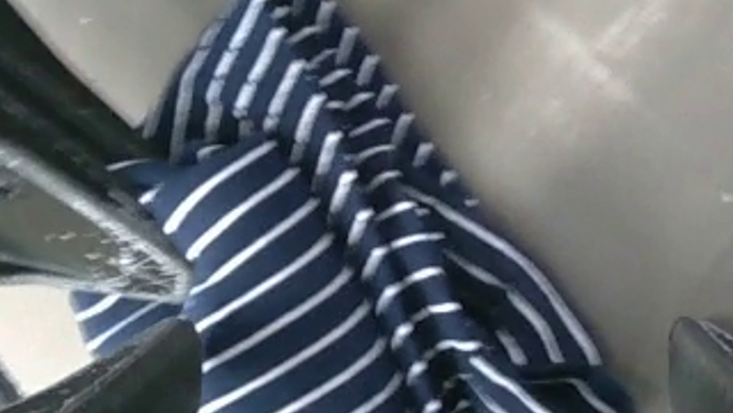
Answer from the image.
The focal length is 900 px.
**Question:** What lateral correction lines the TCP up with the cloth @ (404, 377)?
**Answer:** left 0.2 inches

